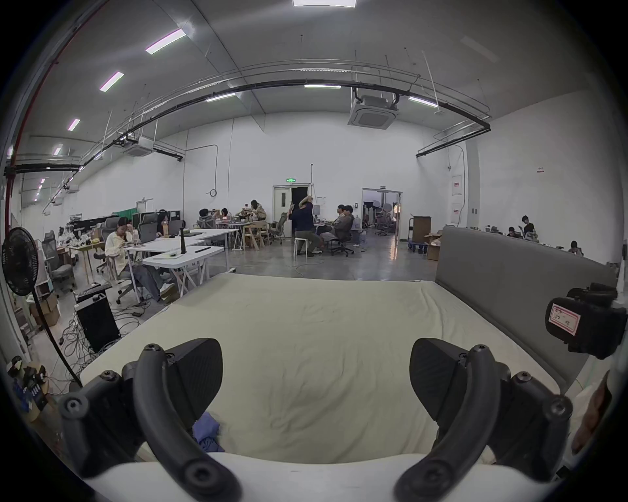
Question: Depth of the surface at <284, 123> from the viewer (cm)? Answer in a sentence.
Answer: The camera is separated from the surface at <284, 123> by 614 cm.

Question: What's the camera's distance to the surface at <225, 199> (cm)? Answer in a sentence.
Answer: In this image, the depth of the surface at <225, 199> is roughly 685 cm.

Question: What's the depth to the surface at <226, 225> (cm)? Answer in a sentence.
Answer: The surface at <226, 225> sits 486 cm from the camera.

